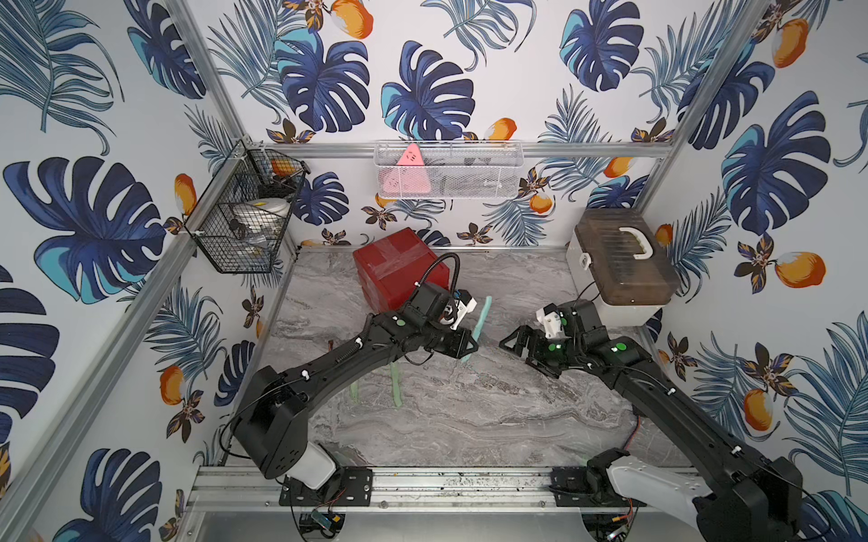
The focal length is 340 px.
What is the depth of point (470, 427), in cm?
84.8
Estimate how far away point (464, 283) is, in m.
1.151
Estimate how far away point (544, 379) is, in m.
0.929
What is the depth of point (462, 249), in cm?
129.4
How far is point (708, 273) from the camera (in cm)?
84.0
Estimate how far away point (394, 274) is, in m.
0.878
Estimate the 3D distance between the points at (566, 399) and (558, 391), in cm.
2.8
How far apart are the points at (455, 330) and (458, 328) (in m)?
0.009
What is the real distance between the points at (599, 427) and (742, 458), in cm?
45.4
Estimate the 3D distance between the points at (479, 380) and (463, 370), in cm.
5.3
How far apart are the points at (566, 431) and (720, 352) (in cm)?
40.8
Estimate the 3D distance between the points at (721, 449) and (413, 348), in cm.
45.6
